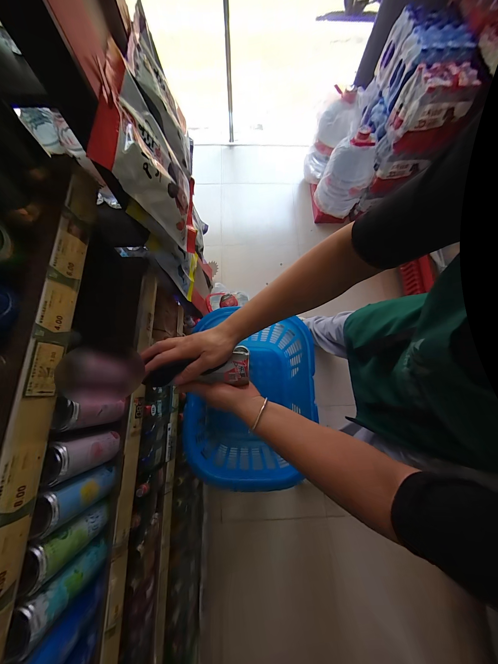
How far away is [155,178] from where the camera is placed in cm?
34.7

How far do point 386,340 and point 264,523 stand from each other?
1072 millimetres

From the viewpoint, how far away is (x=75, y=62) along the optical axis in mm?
248

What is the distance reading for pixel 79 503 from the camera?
34.8cm

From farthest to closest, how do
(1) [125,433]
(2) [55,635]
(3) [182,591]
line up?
(3) [182,591] → (1) [125,433] → (2) [55,635]

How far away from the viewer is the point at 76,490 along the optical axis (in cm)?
34.4

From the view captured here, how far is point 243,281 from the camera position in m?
1.49

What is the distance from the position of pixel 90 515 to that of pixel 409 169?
1818 millimetres

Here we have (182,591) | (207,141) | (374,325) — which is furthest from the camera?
(207,141)

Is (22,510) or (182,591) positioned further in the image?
(182,591)

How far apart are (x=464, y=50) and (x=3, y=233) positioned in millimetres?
1784

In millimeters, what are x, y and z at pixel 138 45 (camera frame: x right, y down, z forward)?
(-179, -463, 374)

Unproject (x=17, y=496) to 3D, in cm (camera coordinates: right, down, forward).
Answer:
(-23.0, 16.4, 23.0)

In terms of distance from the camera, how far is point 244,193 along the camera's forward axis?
1.71m

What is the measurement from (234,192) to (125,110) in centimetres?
155.3

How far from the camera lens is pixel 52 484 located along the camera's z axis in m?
0.31

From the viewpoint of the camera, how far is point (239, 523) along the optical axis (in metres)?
1.08

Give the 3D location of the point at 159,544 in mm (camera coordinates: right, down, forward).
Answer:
(-230, 548, 596)

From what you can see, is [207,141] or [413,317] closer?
[413,317]

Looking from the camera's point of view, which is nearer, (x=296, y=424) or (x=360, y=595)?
(x=296, y=424)

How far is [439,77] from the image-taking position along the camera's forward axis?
0.95 m

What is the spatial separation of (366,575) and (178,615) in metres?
1.46

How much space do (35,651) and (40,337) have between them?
378 mm
